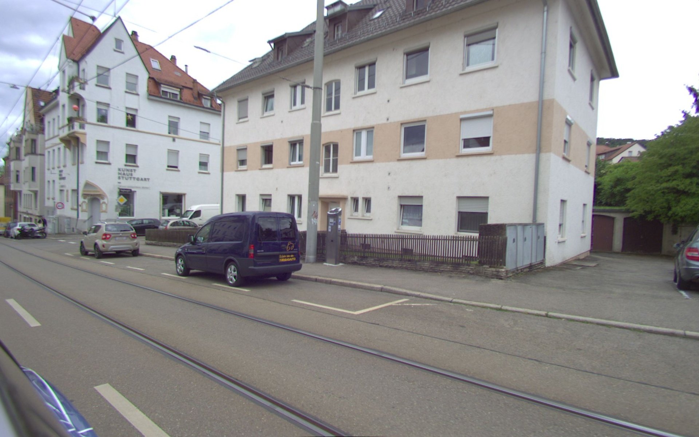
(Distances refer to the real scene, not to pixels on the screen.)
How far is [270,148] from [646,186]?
20.6 meters

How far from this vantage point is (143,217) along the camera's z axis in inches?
1335

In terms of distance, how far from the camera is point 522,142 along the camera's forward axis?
38.6 feet

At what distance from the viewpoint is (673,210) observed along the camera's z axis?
1958 cm

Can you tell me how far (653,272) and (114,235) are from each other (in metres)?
20.9

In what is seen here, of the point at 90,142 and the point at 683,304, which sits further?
the point at 90,142

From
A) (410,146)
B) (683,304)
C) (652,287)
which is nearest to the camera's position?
(683,304)

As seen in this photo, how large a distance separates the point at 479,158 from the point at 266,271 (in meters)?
8.51

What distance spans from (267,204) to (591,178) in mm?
16837

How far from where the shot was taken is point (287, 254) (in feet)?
28.6

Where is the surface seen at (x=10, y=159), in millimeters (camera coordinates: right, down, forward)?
(-54265, -9090, 59020)

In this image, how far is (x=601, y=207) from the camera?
22854 millimetres

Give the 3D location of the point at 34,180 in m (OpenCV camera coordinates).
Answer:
(-37.55, -4.40, 44.10)

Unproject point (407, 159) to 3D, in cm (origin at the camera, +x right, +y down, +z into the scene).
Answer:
(255, -226, 1462)

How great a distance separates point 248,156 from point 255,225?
14729mm

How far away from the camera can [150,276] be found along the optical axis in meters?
10.7

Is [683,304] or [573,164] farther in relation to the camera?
[573,164]

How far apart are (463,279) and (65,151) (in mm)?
41447

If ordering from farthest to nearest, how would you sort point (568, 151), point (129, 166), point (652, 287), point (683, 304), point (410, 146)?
point (129, 166)
point (410, 146)
point (568, 151)
point (652, 287)
point (683, 304)

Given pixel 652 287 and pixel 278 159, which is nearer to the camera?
pixel 652 287

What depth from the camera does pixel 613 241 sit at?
70.4 ft

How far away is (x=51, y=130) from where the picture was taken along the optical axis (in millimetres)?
39070

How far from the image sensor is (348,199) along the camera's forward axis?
16.7 metres
